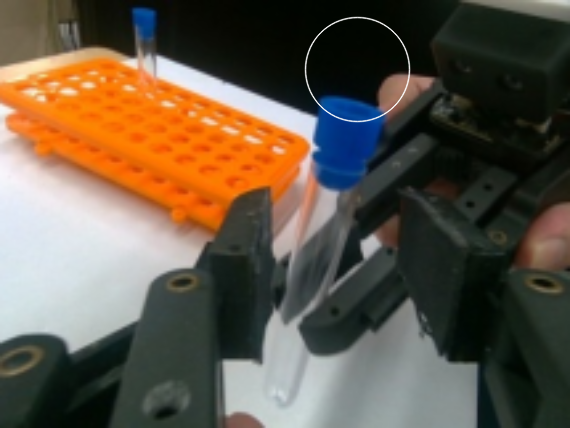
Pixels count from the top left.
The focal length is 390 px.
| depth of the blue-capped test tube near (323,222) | 0.106 metres |
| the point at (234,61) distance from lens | 1.205 metres |
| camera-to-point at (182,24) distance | 1.240 metres |
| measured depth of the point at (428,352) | 0.259 metres |
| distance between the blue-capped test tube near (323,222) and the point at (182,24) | 1.329 metres |
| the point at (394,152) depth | 0.160 metres |
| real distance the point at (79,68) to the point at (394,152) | 0.348 metres |
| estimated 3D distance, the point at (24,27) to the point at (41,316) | 1.768 metres |
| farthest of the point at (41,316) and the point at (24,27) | the point at (24,27) |
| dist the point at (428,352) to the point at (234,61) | 1.133 metres |
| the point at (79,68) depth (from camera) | 0.378 metres |
